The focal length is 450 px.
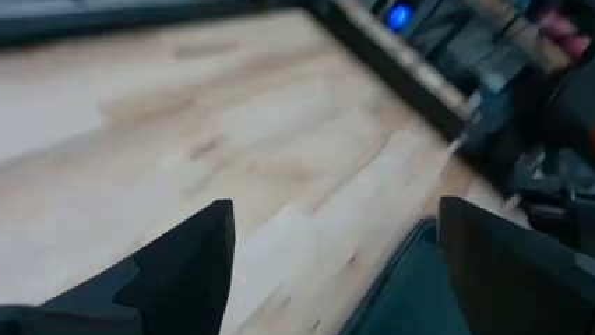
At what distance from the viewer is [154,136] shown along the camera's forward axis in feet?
1.19

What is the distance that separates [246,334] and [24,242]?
144 millimetres

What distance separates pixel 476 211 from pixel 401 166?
44.5 cm

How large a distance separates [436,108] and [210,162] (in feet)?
1.34

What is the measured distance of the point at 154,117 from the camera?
1.227ft

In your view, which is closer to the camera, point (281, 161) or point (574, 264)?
point (574, 264)

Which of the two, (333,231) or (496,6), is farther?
(496,6)

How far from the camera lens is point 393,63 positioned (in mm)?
685

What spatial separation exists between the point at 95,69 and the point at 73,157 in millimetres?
99

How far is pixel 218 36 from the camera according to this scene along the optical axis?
0.51m

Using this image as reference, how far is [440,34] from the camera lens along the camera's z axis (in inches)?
109.42

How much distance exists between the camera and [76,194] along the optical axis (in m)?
0.29

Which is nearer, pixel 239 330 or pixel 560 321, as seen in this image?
pixel 560 321

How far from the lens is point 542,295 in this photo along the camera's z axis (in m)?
0.07

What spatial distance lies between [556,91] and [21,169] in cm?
56.1

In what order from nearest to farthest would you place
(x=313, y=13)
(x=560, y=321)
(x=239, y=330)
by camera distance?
(x=560, y=321), (x=239, y=330), (x=313, y=13)

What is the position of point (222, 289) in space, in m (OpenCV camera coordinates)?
(-0.015, 0.025, 0.094)

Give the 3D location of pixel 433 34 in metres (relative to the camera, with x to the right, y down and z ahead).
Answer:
(0.847, -0.832, 2.772)

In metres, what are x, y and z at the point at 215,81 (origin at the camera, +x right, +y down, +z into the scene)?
(-0.082, -0.087, 0.450)

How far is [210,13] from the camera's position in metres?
0.52

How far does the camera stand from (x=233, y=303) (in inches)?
12.02

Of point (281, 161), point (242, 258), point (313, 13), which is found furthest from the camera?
point (313, 13)

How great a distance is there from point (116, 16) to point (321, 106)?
0.24 metres
